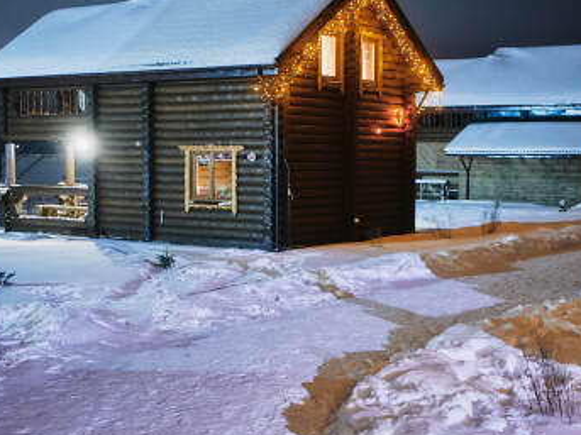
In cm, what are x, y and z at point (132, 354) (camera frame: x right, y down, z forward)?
(-202, 176, 1001)

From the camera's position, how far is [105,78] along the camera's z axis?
2235cm

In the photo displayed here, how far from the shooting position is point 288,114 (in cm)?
2005

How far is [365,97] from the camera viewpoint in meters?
22.7

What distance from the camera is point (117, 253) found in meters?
19.6

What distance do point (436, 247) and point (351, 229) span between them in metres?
3.45

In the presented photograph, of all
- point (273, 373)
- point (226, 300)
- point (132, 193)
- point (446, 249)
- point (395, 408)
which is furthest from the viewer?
point (132, 193)

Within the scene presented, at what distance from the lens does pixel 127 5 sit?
26.5 m

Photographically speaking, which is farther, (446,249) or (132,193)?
(132,193)

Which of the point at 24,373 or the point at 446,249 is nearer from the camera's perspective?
the point at 24,373

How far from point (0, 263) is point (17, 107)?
947cm

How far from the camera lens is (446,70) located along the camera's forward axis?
48261mm

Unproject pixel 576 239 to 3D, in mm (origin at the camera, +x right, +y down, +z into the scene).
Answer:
(8366, 642, 22020)

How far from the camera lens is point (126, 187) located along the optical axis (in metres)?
22.7

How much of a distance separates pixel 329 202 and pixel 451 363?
13113 millimetres

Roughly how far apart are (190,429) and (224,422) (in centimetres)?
34

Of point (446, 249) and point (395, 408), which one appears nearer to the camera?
point (395, 408)

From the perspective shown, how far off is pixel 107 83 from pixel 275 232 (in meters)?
7.11

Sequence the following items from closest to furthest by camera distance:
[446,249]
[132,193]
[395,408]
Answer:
[395,408] → [446,249] → [132,193]

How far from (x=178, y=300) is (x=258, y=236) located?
24.9 feet

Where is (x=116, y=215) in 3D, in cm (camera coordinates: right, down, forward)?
(-519, -6, 2314)

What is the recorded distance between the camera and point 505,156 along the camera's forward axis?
39.2 m

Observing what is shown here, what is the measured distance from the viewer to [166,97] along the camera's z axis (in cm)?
2156
